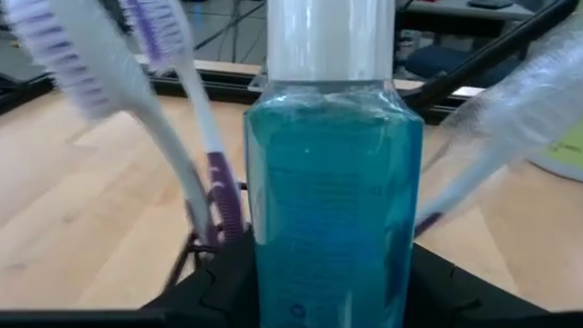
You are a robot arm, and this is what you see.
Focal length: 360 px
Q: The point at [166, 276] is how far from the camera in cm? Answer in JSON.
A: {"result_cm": 21.0}
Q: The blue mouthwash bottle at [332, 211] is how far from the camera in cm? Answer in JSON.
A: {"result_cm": 6.6}
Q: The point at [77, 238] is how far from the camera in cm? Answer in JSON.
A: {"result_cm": 22.7}
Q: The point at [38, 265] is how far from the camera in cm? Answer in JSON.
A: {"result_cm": 20.8}
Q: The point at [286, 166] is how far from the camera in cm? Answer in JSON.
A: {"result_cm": 6.6}
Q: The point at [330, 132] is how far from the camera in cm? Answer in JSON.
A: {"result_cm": 6.3}
